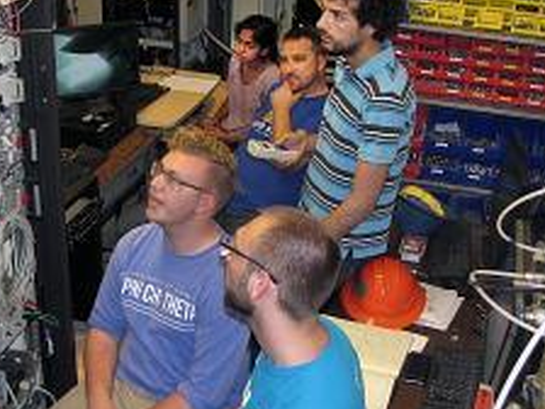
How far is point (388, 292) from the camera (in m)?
2.81
